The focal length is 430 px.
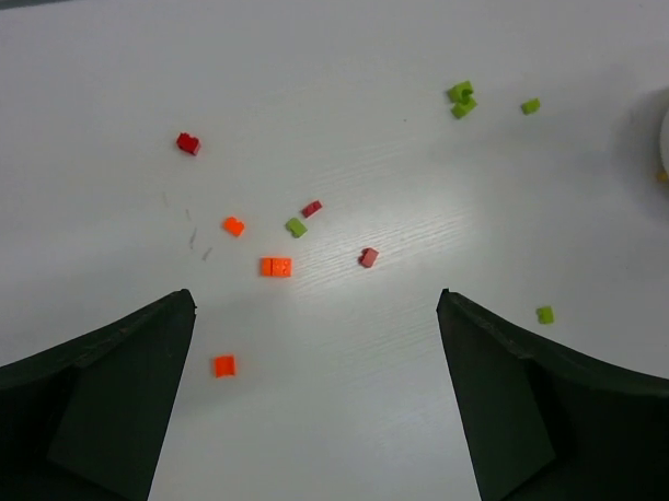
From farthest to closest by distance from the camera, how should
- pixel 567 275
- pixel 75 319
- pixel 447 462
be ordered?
pixel 567 275 → pixel 447 462 → pixel 75 319

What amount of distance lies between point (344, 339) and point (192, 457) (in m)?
0.156

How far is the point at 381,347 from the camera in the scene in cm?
38.5

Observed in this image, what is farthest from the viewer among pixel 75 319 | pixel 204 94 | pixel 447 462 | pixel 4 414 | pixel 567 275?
pixel 567 275

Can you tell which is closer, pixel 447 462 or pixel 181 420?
pixel 181 420

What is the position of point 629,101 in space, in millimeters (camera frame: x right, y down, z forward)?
(319, -162, 460)

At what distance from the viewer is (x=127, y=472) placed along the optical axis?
0.102 meters

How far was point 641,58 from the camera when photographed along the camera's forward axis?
0.467 meters

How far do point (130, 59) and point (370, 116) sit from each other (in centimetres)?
21.0

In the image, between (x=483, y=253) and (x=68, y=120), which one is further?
(x=483, y=253)

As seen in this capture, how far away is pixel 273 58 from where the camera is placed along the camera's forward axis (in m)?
0.378

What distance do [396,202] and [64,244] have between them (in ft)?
0.918

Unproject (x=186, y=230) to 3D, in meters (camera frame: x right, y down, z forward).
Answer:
(-0.122, -0.017, 0.354)

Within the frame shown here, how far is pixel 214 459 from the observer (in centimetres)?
34.9

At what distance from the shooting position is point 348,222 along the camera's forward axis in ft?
1.262

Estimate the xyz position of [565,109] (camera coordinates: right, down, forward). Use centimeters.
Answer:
(24.0, -14.6, 44.2)

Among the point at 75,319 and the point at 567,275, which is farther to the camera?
the point at 567,275

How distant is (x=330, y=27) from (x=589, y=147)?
293 millimetres

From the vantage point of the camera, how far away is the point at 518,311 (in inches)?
16.42

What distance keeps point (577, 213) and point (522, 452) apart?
419mm

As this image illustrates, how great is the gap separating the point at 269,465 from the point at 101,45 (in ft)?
1.230

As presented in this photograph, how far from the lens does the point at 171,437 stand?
1.126 feet

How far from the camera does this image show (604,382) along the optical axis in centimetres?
6.9
